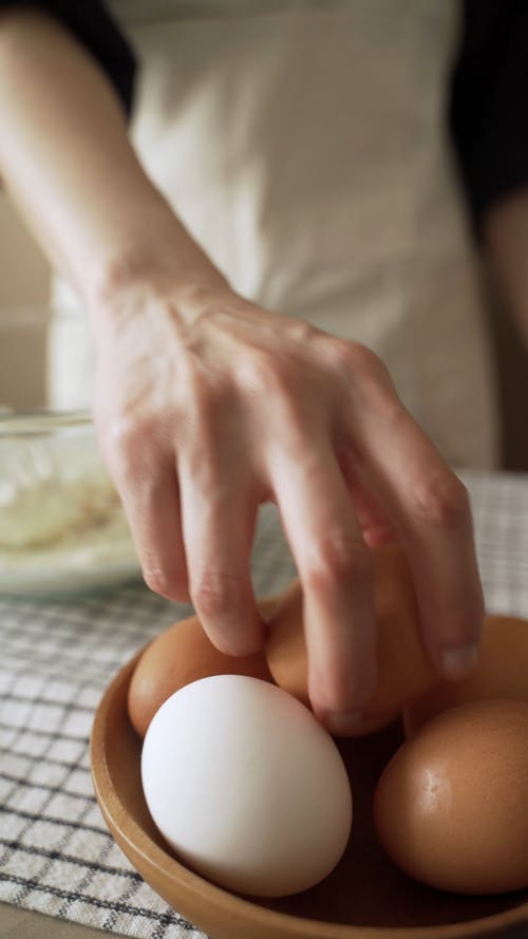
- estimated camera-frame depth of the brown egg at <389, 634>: 30.7 centimeters
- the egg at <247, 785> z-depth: 28.5 centimeters
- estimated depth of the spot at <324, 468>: 28.0 centimeters
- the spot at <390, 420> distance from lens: 28.9 centimeters
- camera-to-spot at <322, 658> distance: 28.6 centimeters
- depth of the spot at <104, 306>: 34.3 centimeters
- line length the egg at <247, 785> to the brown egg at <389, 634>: 5.4 centimeters
